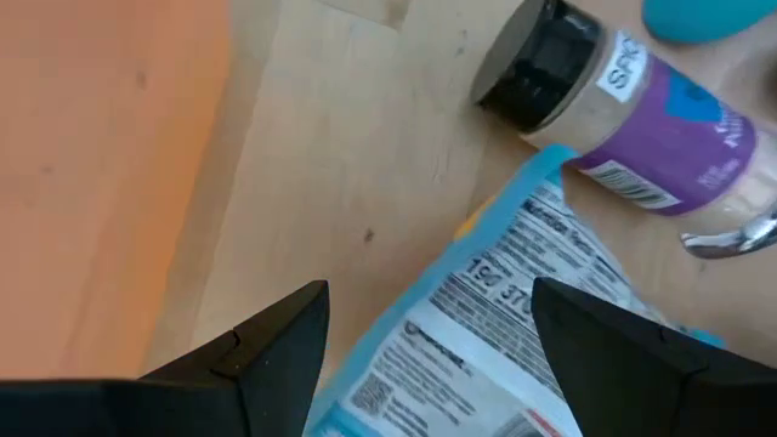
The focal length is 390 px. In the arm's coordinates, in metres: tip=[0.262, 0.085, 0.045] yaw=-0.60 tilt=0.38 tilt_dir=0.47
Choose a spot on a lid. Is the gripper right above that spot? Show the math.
Lid: at (538, 56)
Going straight down, the gripper lands at: (417, 284)
Error right in the picture ≈ 0.038 m
Error up in the picture ≈ 0.071 m
Picture right, in the arm's axes = (cos(yaw), sin(yaw)) = (cos(-0.60), sin(-0.60)) = (0.825, -0.565)
Picture up, in the arm's axes = (-sin(yaw), cos(yaw)) = (0.565, 0.825)
Move = error right × picture right + error up × picture up = 0.038 × (0.825, -0.565) + 0.071 × (0.565, 0.825) = (0.071, 0.037) m
Target = tip + move = (0.262, 0.085) + (0.071, 0.037) = (0.333, 0.122) m
Distance to move = √(0.071² + 0.037²) = 0.080 m
Lined up (within 0.02 m)? 0.080 ≥ 0.02, so no
